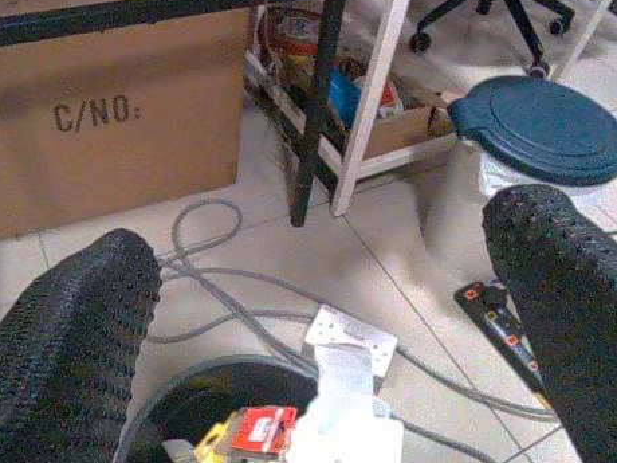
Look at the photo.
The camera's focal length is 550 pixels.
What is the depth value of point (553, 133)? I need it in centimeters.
Roughly 86.1 centimeters.
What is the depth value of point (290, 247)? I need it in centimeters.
Roughly 102.4 centimeters.
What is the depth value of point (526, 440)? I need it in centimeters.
Roughly 86.8 centimeters.
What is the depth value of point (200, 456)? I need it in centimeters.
Roughly 58.6 centimeters.
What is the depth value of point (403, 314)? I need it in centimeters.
Roughly 97.2 centimeters.
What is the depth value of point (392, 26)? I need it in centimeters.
Roughly 81.1 centimeters.
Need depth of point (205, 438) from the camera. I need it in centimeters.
Roughly 59.0 centimeters.
